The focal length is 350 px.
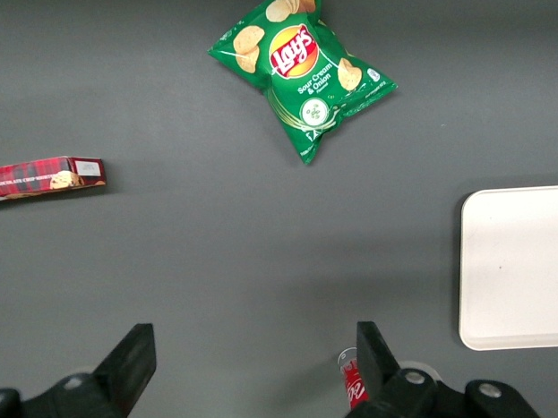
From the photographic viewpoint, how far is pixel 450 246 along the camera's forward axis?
0.56 meters

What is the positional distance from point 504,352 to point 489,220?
23.0cm

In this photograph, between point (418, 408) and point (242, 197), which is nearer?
point (418, 408)

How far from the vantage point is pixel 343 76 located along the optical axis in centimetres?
45.2

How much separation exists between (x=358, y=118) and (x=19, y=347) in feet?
2.21

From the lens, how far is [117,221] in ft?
1.80

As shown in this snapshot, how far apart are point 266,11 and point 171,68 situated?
165 millimetres

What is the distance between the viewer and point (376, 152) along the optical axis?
53.5 centimetres

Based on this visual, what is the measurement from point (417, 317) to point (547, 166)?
1.020 feet

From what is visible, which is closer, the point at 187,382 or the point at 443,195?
the point at 443,195

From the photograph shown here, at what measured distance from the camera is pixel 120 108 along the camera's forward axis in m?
0.53

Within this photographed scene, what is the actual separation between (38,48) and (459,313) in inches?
30.41

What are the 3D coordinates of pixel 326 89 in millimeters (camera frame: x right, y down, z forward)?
(62, -157, 456)

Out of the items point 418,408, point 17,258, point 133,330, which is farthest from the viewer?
point 17,258

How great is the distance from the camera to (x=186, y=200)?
546mm

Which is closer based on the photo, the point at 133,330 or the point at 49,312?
the point at 133,330

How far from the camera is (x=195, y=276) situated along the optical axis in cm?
56.3

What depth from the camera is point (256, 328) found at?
576 millimetres

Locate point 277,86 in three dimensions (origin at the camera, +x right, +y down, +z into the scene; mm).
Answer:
(-2, -161, 457)

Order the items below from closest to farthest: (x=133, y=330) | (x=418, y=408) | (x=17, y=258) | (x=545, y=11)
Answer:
(x=418, y=408), (x=133, y=330), (x=545, y=11), (x=17, y=258)

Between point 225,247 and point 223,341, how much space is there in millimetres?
162

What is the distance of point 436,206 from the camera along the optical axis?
54.6 centimetres

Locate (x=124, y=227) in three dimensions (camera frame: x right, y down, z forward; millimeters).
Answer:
(-247, 30, 551)
